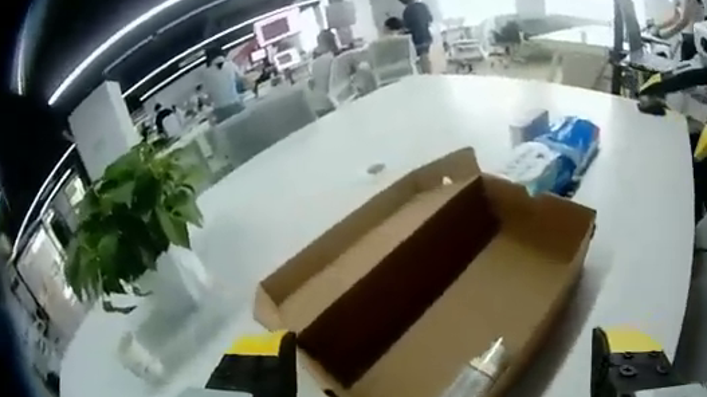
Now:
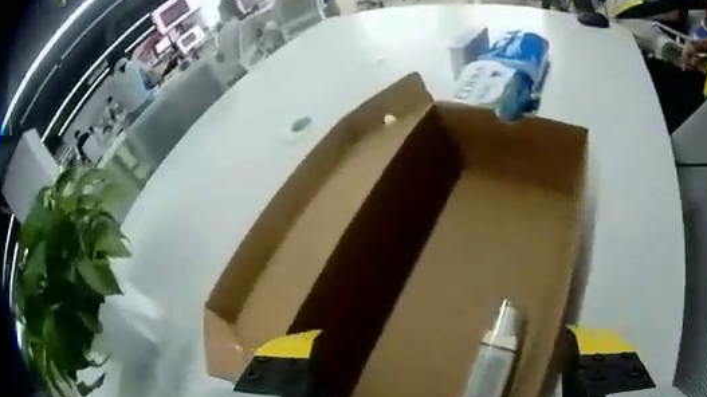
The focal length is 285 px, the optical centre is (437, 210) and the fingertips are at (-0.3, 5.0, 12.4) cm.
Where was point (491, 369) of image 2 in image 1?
[469, 387]
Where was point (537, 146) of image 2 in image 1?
[552, 221]
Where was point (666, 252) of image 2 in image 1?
[659, 325]
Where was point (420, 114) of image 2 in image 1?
[467, 181]
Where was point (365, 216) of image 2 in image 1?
[399, 254]
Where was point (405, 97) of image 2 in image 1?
[460, 165]
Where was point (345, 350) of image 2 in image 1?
[357, 350]
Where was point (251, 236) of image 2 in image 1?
[312, 247]
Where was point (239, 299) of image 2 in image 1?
[286, 291]
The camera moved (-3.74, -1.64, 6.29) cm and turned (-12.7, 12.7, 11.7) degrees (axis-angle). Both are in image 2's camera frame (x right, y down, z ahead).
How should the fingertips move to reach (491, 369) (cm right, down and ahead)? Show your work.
In image 1: (469, 387)
Lens distortion: too large to triangulate
Depth by eye ≈ 18.1 cm
Right of the camera ≈ 4.0 cm
Down from the camera ≈ 11.5 cm
Offset = (right, down, depth) − fingertips = (4.0, 11.5, 18.1) − (-0.3, 5.0, 12.4) = (4.3, 6.5, 5.7) cm
Would closing now pinch that exact spot? no
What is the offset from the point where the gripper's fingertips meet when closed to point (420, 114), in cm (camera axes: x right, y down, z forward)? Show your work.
In image 1: (467, 181)
Lens distortion: small
Corrected for the turn = (467, 181) rotated by (12.7, -12.7, -11.7) degrees = (390, 115)
Disparity in x = 390 − 420 = -30 px
Pixels from centre = 390 − 437 = -47 px
Depth = (focal length × move right − pixels from centre × move ahead) ÷ disparity = (285 × (-3.74) − (-47) × 6.29) ÷ (-30) = (-1065.9 − (-295.63)) ÷ (-30) = -770.27 ÷ (-30) = 25.7 cm
Right of the camera ≈ -1.6 cm
Down from the camera ≈ -9.1 cm
Offset = (right, down, depth) − fingertips = (-1.6, -9.1, 25.7) − (-0.3, 5.0, 12.4) = (-1.3, -14.1, 13.3) cm
Would closing now pinch that exact spot? no
